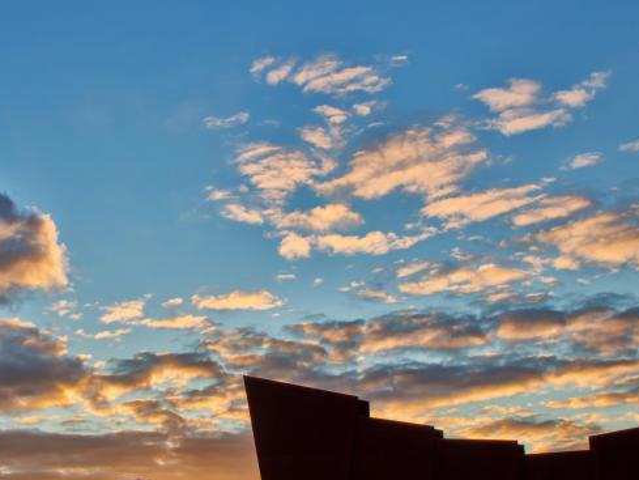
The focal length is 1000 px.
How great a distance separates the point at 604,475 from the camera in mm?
38717

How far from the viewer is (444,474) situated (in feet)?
132

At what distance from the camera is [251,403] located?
42.9 m

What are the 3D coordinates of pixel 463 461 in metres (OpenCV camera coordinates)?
(5.68, 8.89, 40.16)

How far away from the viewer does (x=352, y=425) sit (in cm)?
4114

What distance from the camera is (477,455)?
40.1 meters

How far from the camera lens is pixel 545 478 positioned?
39300 mm

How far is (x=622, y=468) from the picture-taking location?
3849 cm

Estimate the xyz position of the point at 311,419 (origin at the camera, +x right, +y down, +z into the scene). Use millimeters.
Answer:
(-362, 7579, 41697)

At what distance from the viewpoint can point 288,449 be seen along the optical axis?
138 ft

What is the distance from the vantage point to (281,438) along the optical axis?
138 feet

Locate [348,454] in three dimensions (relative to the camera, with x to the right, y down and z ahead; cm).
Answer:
(114, 888, 4099)
